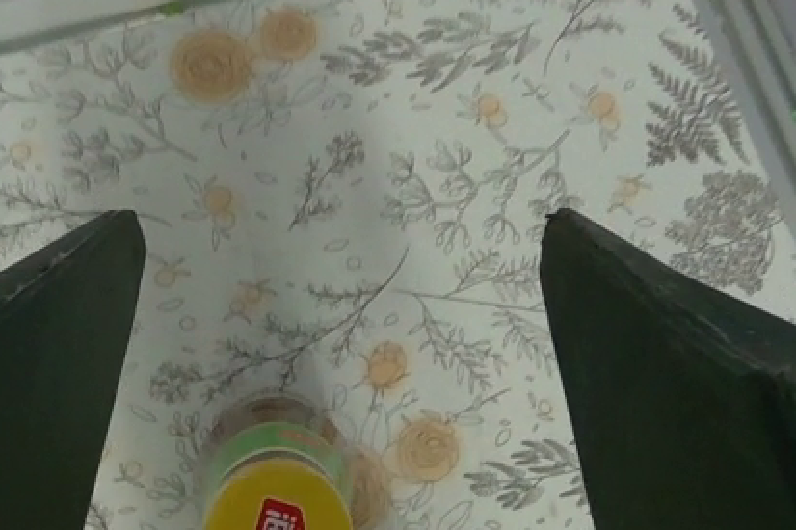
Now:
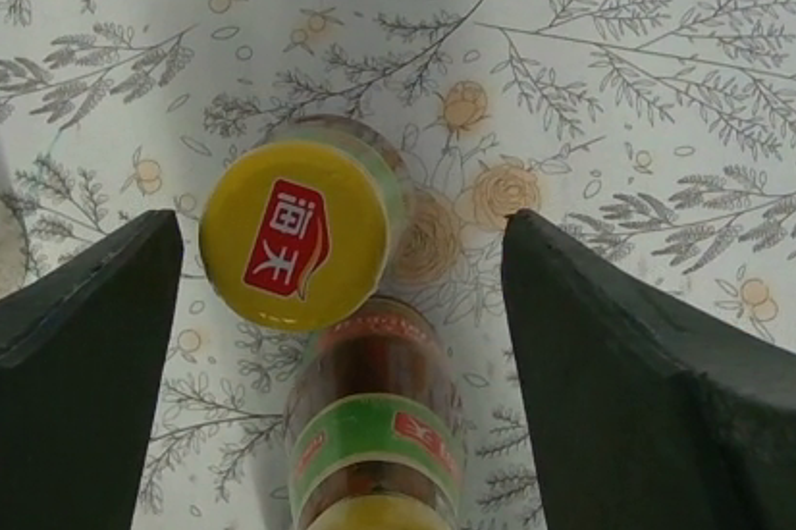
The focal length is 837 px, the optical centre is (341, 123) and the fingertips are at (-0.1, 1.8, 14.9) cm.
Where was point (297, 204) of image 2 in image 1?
[282, 518]
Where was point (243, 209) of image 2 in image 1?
[239, 524]
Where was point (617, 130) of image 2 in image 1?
[520, 381]
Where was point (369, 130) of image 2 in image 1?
[302, 391]
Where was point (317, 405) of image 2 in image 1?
out of view
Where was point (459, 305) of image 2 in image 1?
out of view
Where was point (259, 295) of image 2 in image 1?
out of view
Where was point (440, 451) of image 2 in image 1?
out of view
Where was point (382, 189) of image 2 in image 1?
[333, 474]
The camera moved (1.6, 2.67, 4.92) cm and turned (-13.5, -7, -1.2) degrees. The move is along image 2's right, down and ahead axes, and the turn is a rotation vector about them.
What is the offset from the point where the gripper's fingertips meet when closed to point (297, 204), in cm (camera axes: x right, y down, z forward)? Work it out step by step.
Match in image 1: (282, 518)
Lens distortion: small
Corrected for the turn = (282, 518) rotated by (13.5, 7, 1.2) degrees = (380, 297)
Parallax in y = 297 - 204 = 93 px
Pixels from centre = 297 - 123 = 174 px
Depth = (focal length · move down - pixels from centre · move ahead) / parallax = (837 · 2.67 - 174 · 4.92) / 93 = (2234.79 - 856.08) / 93 = 1378.71 / 93 = 14.8 cm
Right of the camera = (x - centre x) · depth / focal length = (297 - 341) · 14.8 / 837 = -0.8 cm
Down from the camera = (y - centre y) · depth / focal length = (204 - 123) · 14.8 / 837 = 1.4 cm
Offset = (right, down, depth) - fingertips = (-0.8, 1.4, 14.8) - (-0.1, 1.8, 14.9) = (-0.7, -0.4, -0.1) cm
Between the fingers? yes
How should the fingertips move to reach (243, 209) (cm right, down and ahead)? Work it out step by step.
Match in image 1: (239, 524)
Lens distortion: small
Corrected for the turn = (239, 524) rotated by (13.5, 7, 1.2) degrees = (340, 299)
Parallax in x = 340 - 243 = 97 px
Pixels from centre = 340 - 341 = -1 px
Depth = (focal length · move right - pixels from centre · move ahead) / parallax = (837 · 1.6 - (-1) · 4.92) / 97 = (1339.2 - (-4.92)) / 97 = 1344.12 / 97 = 13.9 cm
Right of the camera = (x - centre x) · depth / focal length = (243 - 341) · 13.9 / 837 = -1.6 cm
Down from the camera = (y - centre y) · depth / focal length = (209 - 123) · 13.9 / 837 = 1.4 cm
Offset = (right, down, depth) - fingertips = (-1.6, 1.4, 13.9) - (-0.1, 1.8, 14.9) = (-1.5, -0.4, -1.0) cm
Between the fingers? maybe
